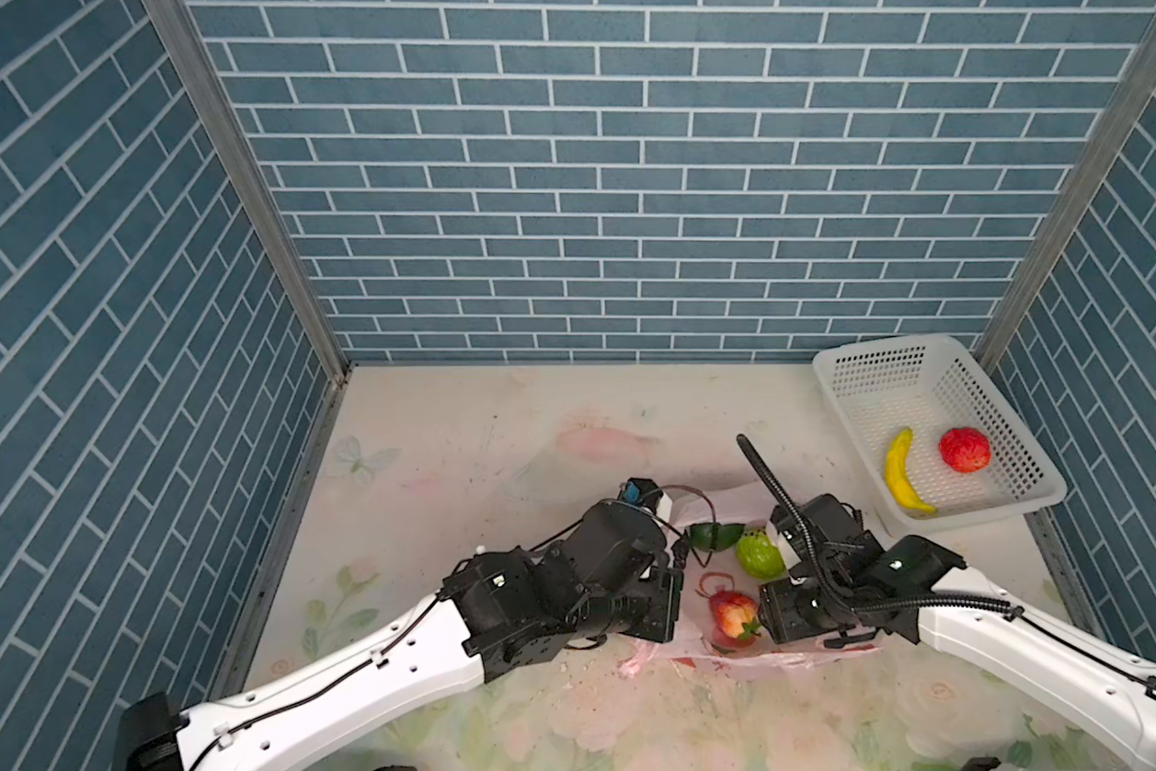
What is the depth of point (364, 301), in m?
1.171
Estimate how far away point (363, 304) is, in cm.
117.5
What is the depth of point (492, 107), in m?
0.916
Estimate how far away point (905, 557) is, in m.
0.596
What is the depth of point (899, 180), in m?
1.001
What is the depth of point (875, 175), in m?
0.995
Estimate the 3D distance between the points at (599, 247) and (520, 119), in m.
0.231
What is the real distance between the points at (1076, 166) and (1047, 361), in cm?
29.4
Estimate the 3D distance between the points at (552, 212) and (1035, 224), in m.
0.758
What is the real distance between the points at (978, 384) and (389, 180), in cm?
97.0
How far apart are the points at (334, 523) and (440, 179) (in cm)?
54.2
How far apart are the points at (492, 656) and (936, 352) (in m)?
0.962
